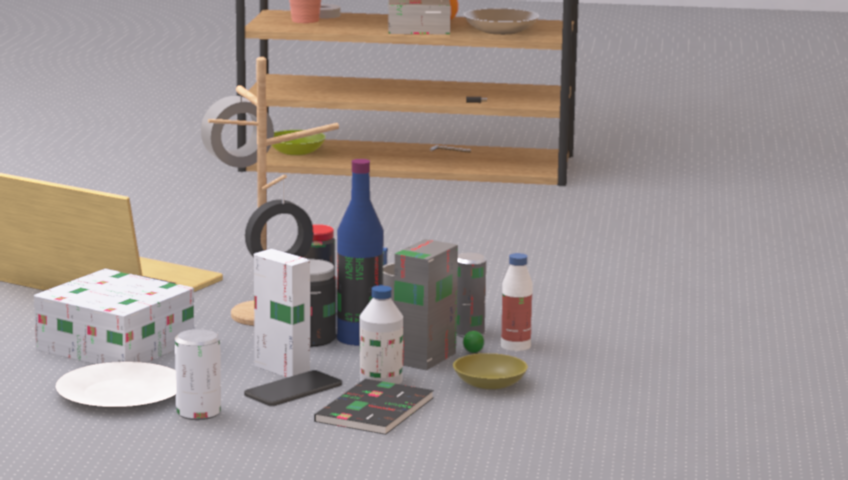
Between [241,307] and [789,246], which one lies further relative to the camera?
[789,246]

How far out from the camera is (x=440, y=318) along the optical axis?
11.251 ft

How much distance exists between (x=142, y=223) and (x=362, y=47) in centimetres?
182.6

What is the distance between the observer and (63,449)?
10.093ft

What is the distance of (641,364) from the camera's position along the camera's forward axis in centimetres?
345.8

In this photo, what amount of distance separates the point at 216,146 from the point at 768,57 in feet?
8.502

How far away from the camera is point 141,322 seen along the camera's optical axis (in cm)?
340.4

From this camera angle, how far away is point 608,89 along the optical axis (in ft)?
17.869

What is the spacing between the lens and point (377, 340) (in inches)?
130.67

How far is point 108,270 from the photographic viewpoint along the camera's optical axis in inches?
141.40

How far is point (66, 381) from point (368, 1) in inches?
136.51

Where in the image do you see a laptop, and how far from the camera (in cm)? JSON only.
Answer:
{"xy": [75, 237], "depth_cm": 368.3}

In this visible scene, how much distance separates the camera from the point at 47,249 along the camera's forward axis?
12.247 ft

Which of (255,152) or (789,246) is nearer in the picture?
(255,152)

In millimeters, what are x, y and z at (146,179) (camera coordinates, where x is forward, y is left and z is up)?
(4529, 581, 127)

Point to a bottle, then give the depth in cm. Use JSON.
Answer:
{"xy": [381, 338], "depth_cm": 331.8}

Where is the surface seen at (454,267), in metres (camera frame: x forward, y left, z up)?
(3.445, -0.049, -0.044)

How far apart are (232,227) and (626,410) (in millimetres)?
1183
